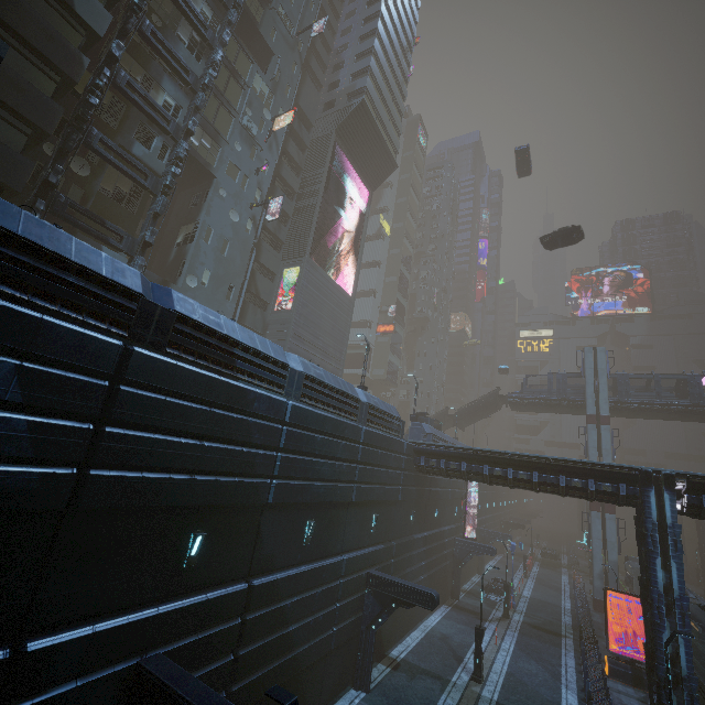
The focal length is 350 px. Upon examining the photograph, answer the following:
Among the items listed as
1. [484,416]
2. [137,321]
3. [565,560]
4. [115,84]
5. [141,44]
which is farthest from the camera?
[565,560]

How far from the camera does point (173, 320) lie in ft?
31.8

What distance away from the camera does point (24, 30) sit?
14.2m

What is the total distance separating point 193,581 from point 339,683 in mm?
11433

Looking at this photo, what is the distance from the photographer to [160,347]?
30.7 feet

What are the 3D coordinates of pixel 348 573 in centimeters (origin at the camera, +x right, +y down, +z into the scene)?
(-18, 1035, 1652)

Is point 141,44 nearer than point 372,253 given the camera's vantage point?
Yes

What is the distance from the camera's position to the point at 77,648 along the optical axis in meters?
7.29

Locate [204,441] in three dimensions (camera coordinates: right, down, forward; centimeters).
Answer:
(-423, 253, 1005)

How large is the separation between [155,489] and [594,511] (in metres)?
42.9

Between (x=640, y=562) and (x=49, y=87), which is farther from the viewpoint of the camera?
(x=640, y=562)

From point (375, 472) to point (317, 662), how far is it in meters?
8.24

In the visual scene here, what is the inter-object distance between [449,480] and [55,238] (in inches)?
1249

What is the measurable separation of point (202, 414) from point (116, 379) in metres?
2.40

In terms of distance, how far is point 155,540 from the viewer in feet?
29.3

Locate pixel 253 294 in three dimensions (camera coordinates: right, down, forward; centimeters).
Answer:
(-867, -508, 3098)

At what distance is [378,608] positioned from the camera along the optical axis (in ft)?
56.6

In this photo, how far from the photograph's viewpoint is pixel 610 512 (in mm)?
35812

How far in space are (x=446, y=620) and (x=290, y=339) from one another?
2477 cm

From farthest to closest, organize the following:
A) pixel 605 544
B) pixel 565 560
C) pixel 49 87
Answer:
1. pixel 565 560
2. pixel 605 544
3. pixel 49 87

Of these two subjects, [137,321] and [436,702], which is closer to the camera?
[137,321]

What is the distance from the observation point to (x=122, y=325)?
8.80m

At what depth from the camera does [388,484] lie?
20594 millimetres
